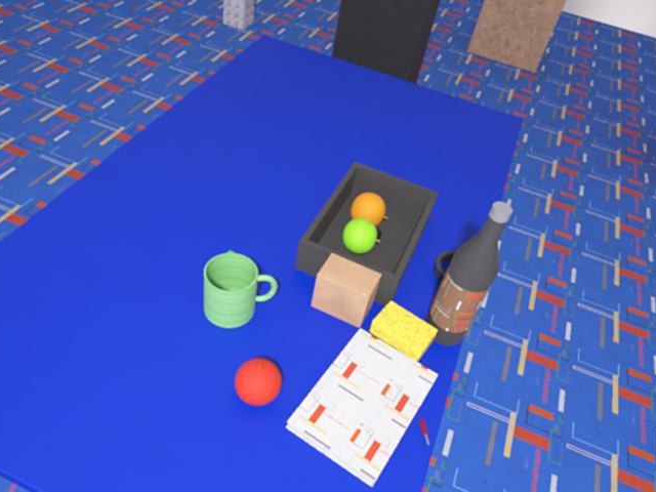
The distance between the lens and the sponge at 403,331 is 39.2 inches.
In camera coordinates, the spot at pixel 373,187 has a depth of 50.5 inches.
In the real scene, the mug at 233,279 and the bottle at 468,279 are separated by 16.4 inches, point to point.
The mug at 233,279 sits 40.7 inches from the camera.
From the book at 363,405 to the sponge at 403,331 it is 6.3 inches.
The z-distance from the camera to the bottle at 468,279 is 36.1 inches.
